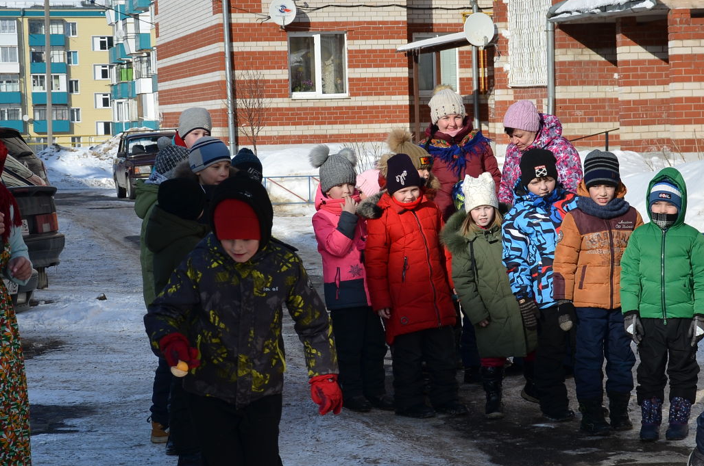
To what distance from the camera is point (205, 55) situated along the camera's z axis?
107ft

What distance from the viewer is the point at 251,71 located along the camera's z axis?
31.1 m

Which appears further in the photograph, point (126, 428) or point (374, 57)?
point (374, 57)

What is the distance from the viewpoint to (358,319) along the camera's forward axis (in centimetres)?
796

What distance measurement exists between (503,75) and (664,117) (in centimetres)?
843

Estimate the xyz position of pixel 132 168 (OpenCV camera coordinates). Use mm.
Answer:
(-5232, -1538, 28957)

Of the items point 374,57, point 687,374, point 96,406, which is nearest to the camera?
point 687,374

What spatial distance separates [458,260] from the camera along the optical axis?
7.74 m

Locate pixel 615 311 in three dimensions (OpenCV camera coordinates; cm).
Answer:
(158, 47, 703)

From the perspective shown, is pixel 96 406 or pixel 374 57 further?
pixel 374 57

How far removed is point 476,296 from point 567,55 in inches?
679

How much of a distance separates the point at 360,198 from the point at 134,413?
81.1 inches

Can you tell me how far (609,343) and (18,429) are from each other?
3.56 metres

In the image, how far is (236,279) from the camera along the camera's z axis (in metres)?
4.87

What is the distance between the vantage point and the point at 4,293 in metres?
5.23

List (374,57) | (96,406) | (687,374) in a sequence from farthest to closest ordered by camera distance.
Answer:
(374,57), (96,406), (687,374)

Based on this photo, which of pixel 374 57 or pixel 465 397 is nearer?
pixel 465 397

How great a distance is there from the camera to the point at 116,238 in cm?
1910

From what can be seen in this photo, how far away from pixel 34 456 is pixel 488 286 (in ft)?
9.69

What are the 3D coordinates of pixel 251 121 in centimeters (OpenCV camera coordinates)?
(-257, -287, 3083)

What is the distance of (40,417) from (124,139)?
24.1 meters

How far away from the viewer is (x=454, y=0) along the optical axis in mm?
32200

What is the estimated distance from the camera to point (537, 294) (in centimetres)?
748
